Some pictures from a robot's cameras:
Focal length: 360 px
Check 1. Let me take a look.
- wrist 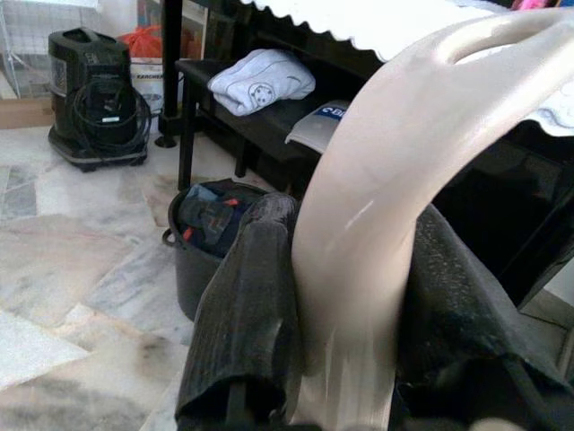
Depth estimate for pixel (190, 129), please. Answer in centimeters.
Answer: 112
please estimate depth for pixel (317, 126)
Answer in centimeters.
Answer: 74
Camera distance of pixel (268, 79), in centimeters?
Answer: 83
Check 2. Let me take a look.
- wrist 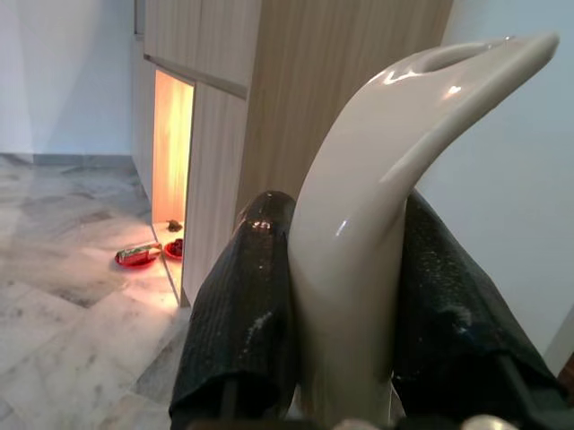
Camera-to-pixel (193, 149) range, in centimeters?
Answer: 99
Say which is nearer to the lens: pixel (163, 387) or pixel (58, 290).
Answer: pixel (163, 387)
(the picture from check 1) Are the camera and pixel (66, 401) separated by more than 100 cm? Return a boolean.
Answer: false
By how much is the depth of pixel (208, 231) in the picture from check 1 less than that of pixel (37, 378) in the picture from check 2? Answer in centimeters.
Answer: 17
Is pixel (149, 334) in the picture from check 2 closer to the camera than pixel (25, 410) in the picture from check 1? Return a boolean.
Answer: false
